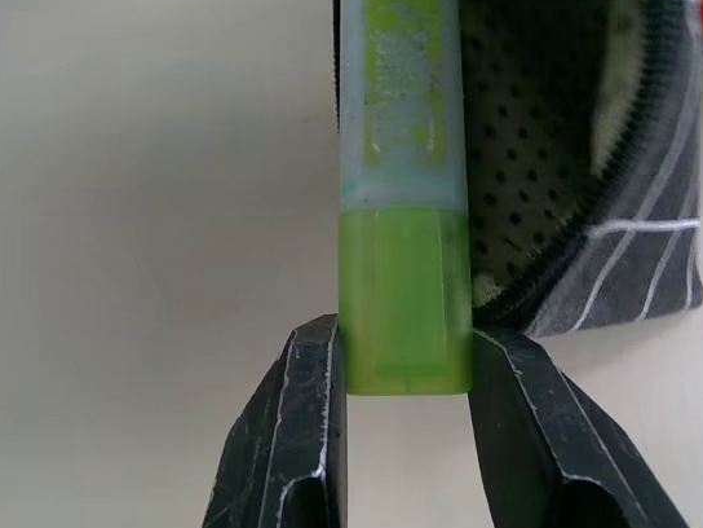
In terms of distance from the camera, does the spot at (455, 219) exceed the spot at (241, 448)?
Yes.
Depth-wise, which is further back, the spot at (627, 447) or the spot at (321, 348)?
Probably the spot at (321, 348).
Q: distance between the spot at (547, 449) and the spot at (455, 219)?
About 4.5cm.
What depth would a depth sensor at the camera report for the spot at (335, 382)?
Roughly 7.4cm from the viewpoint.
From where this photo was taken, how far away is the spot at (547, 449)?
6.0cm from the camera.
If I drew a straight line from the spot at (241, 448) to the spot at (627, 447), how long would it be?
Roughly 4.7cm in a straight line.
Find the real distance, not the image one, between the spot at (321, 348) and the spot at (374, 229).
I'd say 2.4cm.
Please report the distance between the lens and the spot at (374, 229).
9.3cm, roughly.
